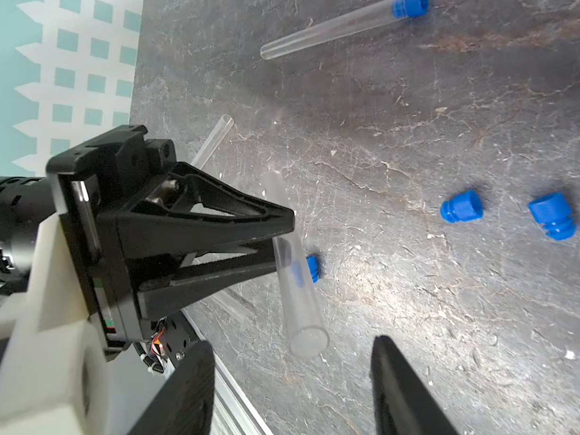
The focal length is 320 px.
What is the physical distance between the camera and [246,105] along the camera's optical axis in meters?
0.342

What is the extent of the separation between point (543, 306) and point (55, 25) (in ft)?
2.359

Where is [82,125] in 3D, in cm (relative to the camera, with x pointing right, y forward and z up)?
(-40.0, 60.0, 16.7)

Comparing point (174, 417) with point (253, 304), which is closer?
point (174, 417)

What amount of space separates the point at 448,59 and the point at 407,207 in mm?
95

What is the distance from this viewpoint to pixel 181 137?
1.458 feet

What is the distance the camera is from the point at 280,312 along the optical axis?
33.3 cm

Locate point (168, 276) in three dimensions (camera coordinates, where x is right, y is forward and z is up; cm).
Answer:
(-6.1, 16.4, -2.7)

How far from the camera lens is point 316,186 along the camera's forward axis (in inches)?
11.18

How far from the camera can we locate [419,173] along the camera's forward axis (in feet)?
0.723

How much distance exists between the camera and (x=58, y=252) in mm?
134

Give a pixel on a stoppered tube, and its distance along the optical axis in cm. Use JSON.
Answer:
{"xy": [333, 29], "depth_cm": 25.5}

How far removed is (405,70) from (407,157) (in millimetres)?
58

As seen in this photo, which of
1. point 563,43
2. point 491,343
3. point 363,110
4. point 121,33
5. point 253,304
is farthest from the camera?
point 121,33

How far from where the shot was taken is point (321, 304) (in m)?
0.292

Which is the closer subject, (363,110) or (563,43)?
(563,43)

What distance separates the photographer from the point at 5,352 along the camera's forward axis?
92 mm

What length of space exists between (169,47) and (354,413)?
48.0 cm
